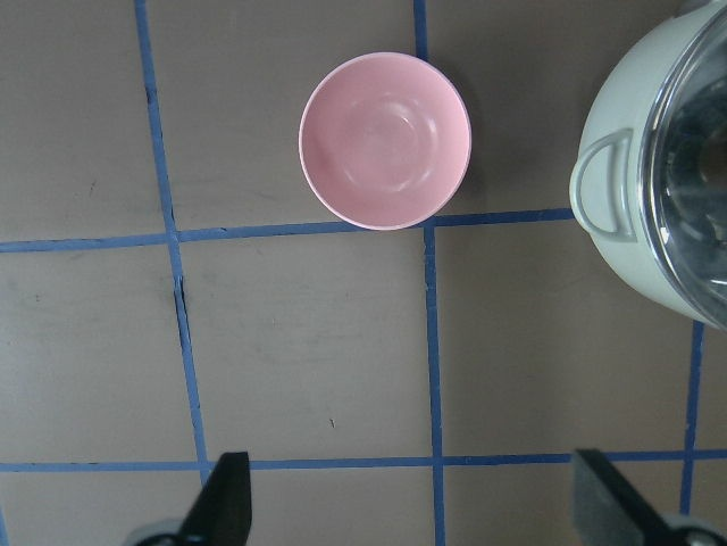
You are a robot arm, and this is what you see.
The separation between the fingertips and the lid measures 36.9 cm.
